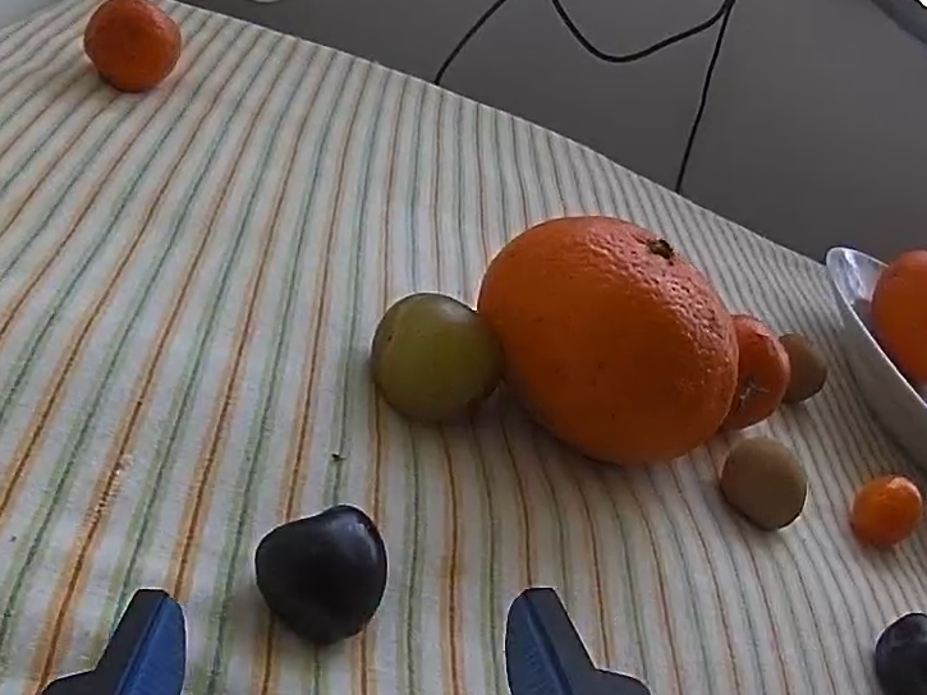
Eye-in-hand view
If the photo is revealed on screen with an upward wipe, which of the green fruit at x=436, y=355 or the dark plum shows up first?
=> the dark plum
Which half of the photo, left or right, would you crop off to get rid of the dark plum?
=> left
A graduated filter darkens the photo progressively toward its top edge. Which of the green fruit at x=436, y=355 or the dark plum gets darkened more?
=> the green fruit
